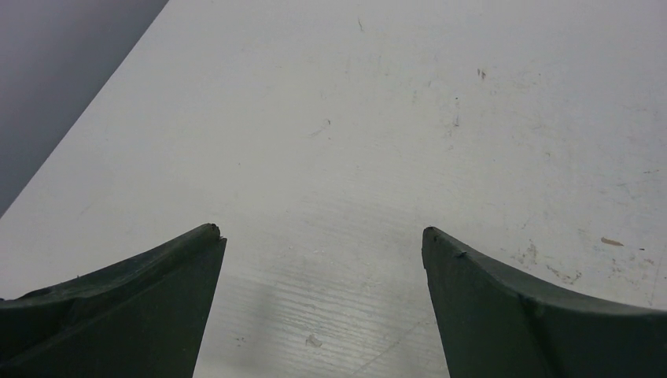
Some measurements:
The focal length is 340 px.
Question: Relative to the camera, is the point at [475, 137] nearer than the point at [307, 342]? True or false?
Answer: False.

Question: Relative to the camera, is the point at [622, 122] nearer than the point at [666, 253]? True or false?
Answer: False.

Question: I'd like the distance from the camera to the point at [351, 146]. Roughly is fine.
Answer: 25 cm.

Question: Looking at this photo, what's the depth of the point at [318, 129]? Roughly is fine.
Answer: 26 cm.

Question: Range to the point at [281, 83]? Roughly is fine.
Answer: 28 cm.

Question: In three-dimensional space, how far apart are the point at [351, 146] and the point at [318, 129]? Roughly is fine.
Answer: 3 cm.

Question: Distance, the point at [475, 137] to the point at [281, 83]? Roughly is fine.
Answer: 16 cm.

